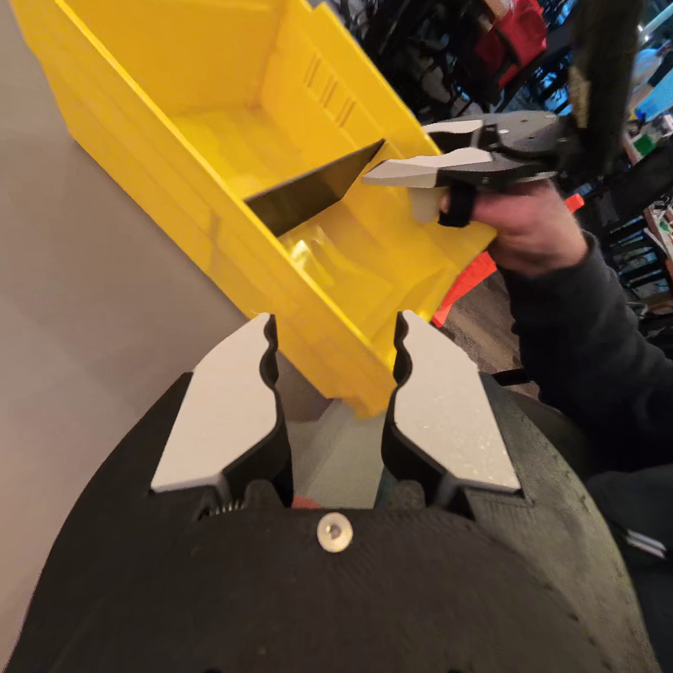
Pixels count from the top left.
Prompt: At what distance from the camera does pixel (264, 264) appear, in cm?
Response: around 14.9 centimetres

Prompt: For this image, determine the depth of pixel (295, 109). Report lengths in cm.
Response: around 28.9 centimetres

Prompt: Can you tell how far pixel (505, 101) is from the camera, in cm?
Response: around 181.8 centimetres

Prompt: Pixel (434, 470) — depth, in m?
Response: around 0.063 metres

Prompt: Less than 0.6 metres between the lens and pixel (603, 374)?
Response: yep

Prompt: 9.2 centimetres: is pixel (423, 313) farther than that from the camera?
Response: yep

